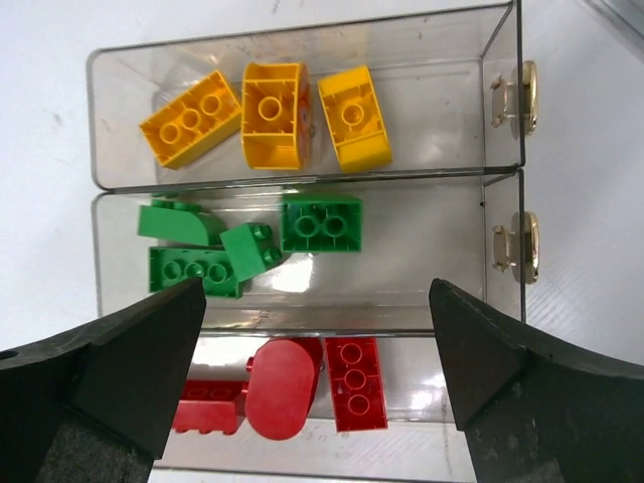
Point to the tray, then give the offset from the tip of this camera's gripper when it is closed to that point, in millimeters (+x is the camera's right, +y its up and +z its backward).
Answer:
(503, 121), offset (96, 80, -55)

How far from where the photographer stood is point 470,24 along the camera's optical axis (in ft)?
0.67

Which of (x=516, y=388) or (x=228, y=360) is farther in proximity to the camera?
(x=228, y=360)

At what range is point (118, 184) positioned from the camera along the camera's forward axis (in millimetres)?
254

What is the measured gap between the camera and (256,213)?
26.7 centimetres

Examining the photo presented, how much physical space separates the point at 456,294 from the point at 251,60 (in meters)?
0.19

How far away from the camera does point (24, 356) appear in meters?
0.07

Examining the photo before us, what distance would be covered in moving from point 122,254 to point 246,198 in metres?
0.10

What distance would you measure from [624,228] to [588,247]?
2.4 cm

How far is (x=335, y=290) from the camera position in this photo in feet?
0.86

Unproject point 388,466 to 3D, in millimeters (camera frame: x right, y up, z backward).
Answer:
(39, -152, -262)

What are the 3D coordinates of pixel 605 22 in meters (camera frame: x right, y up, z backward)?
(0.168, 0.132, -0.239)

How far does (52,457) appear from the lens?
72 millimetres

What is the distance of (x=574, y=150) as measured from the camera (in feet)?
0.80

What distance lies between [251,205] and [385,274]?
0.10 meters

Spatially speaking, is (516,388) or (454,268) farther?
(454,268)

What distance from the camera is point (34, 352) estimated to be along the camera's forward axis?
78 mm

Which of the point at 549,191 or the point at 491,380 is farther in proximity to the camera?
the point at 549,191
